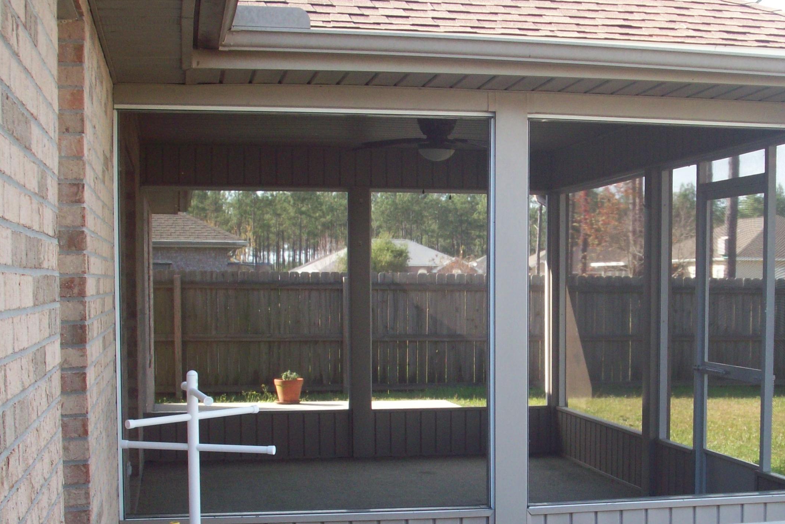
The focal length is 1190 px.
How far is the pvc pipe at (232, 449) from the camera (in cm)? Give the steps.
Edges: (197, 448), (276, 450)
True span ≈ 31.8 cm
Apparent span = √((276 - 197)² + (450 - 448)²) = 79 px
Depth = focal length × true span / apparent span = 1190 × 31.8 / 79 = 479.0 cm
